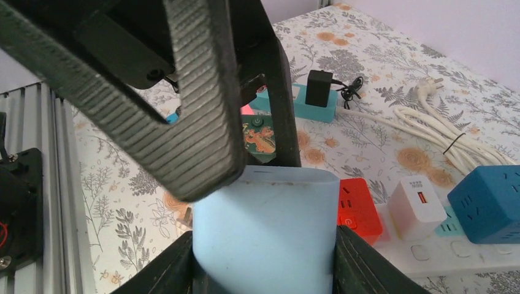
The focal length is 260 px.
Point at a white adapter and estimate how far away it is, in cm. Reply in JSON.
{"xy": [417, 211], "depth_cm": 24.9}
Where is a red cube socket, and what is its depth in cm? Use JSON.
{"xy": [358, 215], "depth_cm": 23.9}
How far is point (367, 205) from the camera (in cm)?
24.6
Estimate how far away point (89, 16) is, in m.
0.07
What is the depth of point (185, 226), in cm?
30.8
